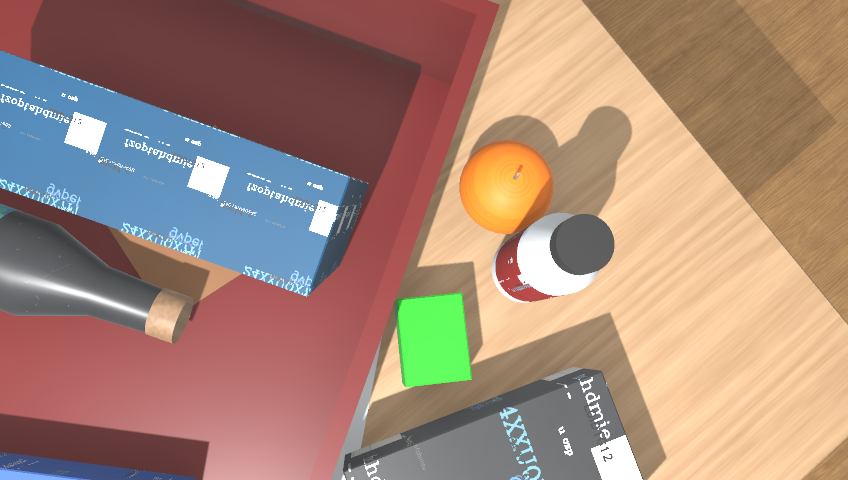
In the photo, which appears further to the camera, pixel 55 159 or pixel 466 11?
pixel 466 11

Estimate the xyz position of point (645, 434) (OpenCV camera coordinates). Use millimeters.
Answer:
(150, 132, 517)

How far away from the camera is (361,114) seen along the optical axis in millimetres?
527

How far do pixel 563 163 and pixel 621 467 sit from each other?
20.8 cm

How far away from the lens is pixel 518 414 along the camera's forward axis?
0.45m

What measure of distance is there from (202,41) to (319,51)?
0.08 metres

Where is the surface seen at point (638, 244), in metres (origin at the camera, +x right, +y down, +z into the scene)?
(0.150, 0.003, 0.534)

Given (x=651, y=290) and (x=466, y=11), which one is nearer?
(x=466, y=11)

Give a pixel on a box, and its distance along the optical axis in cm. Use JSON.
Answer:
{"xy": [172, 178], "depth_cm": 35.2}

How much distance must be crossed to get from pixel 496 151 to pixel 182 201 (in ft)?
0.68

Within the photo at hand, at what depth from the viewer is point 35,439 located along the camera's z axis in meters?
0.48

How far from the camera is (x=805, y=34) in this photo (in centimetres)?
157.8

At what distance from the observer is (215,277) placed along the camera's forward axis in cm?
50.2

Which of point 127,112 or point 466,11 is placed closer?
point 127,112

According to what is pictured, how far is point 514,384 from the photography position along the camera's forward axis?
0.51m

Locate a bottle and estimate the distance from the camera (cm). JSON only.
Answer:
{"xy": [552, 257], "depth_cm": 39.3}

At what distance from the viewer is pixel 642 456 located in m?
0.52

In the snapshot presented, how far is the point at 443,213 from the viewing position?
525 millimetres

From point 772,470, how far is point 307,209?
14.85 inches
